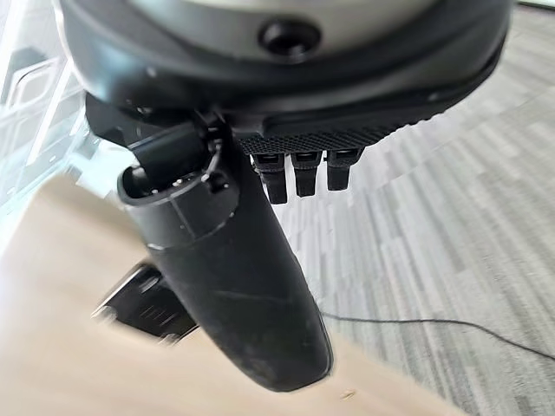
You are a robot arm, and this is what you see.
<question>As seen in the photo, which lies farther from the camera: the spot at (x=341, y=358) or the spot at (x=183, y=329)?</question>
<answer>the spot at (x=341, y=358)</answer>
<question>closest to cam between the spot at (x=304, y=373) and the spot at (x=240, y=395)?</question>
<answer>the spot at (x=304, y=373)</answer>
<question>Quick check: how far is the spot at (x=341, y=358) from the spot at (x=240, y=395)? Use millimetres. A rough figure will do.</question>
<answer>73 mm</answer>
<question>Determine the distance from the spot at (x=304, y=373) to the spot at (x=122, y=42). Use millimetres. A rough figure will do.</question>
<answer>111 mm</answer>
